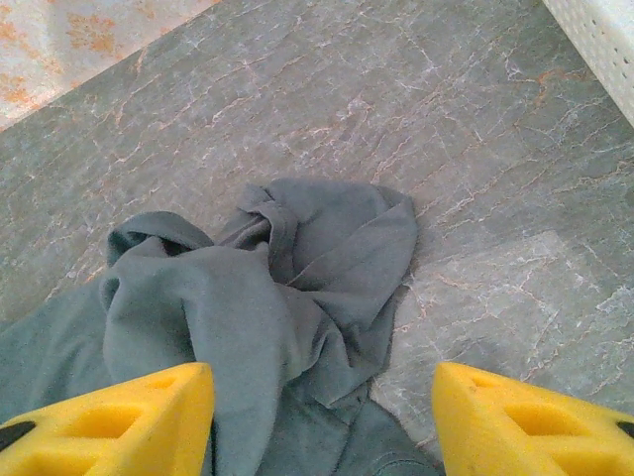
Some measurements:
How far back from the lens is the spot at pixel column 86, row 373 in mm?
343 millimeters
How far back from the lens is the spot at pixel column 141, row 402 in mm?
72 millimeters
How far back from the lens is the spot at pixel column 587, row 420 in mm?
64 millimeters
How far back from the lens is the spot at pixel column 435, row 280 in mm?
261 millimeters
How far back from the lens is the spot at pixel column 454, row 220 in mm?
268 millimeters
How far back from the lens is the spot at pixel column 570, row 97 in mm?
263 millimeters
